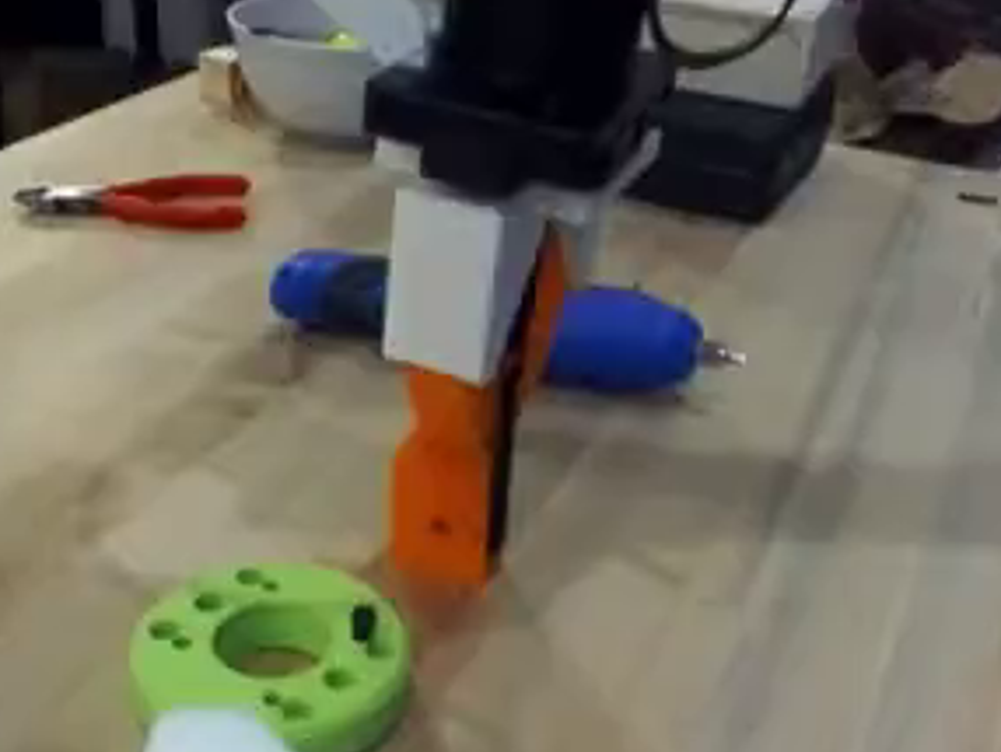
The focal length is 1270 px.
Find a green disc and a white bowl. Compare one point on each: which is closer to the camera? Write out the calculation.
Green disc: at (274, 641), depth ≈ 42.2 cm
White bowl: at (306, 78), depth ≈ 79.4 cm
Compare the depths: 42.2 < 79.4
Answer: green disc
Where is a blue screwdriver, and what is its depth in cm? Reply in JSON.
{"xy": [631, 348], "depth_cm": 56.4}
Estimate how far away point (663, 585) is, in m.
0.473
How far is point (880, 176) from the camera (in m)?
0.865
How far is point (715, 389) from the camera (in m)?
0.602
